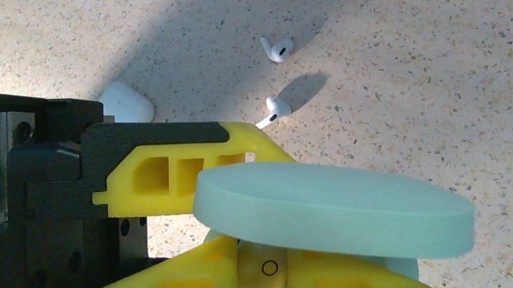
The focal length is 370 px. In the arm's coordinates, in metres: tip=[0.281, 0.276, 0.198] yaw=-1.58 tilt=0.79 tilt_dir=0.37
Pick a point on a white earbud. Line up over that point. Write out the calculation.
White earbud: pixel (267, 277)
Where the gripper would land: (263, 255)
Offset right in the picture ≈ 0.000 m
Offset up in the picture ≈ -0.005 m
Picture right, in the arm's axes = (cos(yaw), sin(yaw)) = (cos(-1.58), sin(-1.58)) = (-0.009, -1.000)
Picture up, in the arm's axes = (-sin(yaw), cos(yaw)) = (1.000, -0.009)
Move = offset right * picture right + offset up * picture up = 0.000 * (-0.009, -1.000) + (-0.005) * (1.000, -0.009) = (-0.005, 0.000) m
Goal = tip + move = (0.281, 0.276) + (-0.005, 0.000) = (0.276, 0.276) m
Distance to move = sqrt((-0.005)^2 + 0.000^2) = 0.005 m
Already lined up (within 0.02 m)? 0.005 < 0.02, so yes
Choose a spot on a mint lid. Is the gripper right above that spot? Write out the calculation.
Mint lid: pixel (330, 210)
Where the gripper would land: (263, 255)
Offset right in the picture ≈ 0.023 m
Offset up in the picture ≈ 0.010 m
Picture right, in the arm's axes = (cos(yaw), sin(yaw)) = (cos(-1.58), sin(-1.58)) = (-0.009, -1.000)
Picture up, in the arm's axes = (-sin(yaw), cos(yaw)) = (1.000, -0.009)
Move = offset right * picture right + offset up * picture up = 0.023 * (-0.009, -1.000) + 0.010 * (1.000, -0.009) = (0.010, -0.023) m
Goal = tip + move = (0.281, 0.276) + (0.010, -0.023) = (0.291, 0.253) m
Distance to move = sqrt(0.010^2 + (-0.023)^2) = 0.025 m
Lined up (within 0.02 m)? 0.025 >= 0.02, so no
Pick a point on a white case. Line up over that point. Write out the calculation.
White case: pixel (127, 102)
Where the gripper would land: (263, 255)
Offset right in the picture ≈ -0.192 m
Offset up in the picture ≈ 0.114 m
Picture right, in the arm's axes = (cos(yaw), sin(yaw)) = (cos(-1.58), sin(-1.58)) = (-0.009, -1.000)
Picture up, in the arm's axes = (-sin(yaw), cos(yaw)) = (1.000, -0.009)
Move = offset right * picture right + offset up * picture up = -0.192 * (-0.009, -1.000) + 0.114 * (1.000, -0.009) = (0.116, 0.191) m
Goal = tip + move = (0.281, 0.276) + (0.116, 0.191) = (0.397, 0.467) m
Distance to move = sqrt(0.116^2 + 0.191^2) = 0.223 m
Already lined up (within 0.02 m)? 0.223 >= 0.02, so no
